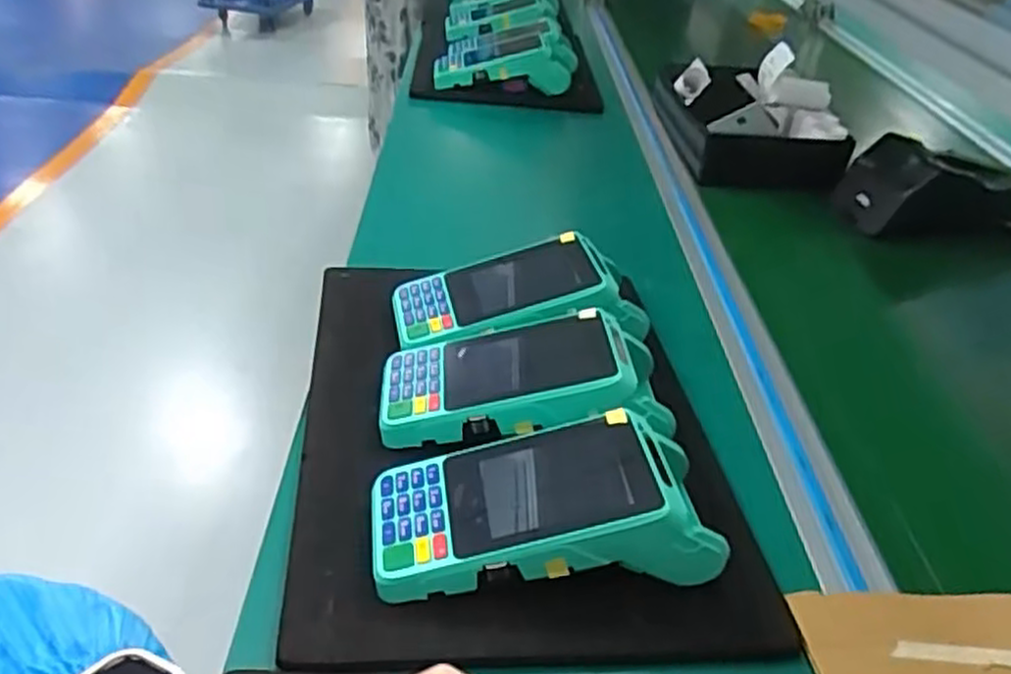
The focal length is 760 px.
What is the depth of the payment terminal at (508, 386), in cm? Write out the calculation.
Endpoints: (377, 421), (670, 410)
Real size ≈ 17.9 cm
Size in pixels = √((670 − 377)² + (421 − 410)²) = 293 px
Depth = focal length × real size / size in pixels = 760 × 17.9 / 293 = 46.4 cm
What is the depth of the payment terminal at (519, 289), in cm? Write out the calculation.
Endpoints: (395, 326), (648, 317)
Real size ≈ 18.1 cm
Size in pixels = √((648 − 395)² + (326 − 317)²) = 253 px
Depth = focal length × real size / size in pixels = 760 × 18.1 / 253 = 54.4 cm
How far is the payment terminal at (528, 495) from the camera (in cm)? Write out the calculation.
Endpoints: (370, 563), (726, 540)
Real size ≈ 18.3 cm
Size in pixels = √((726 − 370)² + (563 − 540)²) = 357 px
Depth = focal length × real size / size in pixels = 760 × 18.3 / 357 = 39.0 cm
